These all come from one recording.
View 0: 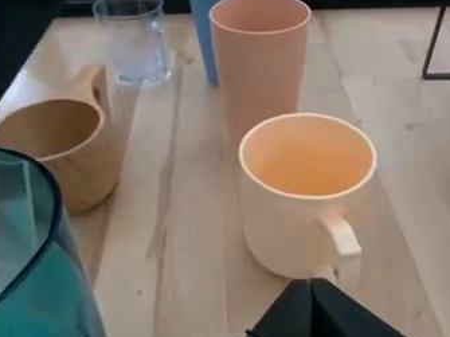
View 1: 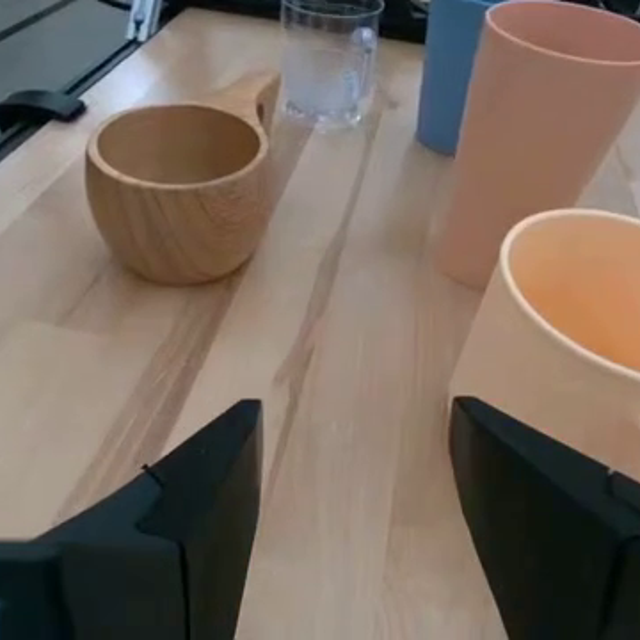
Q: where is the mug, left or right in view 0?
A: right
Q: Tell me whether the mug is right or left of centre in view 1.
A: left
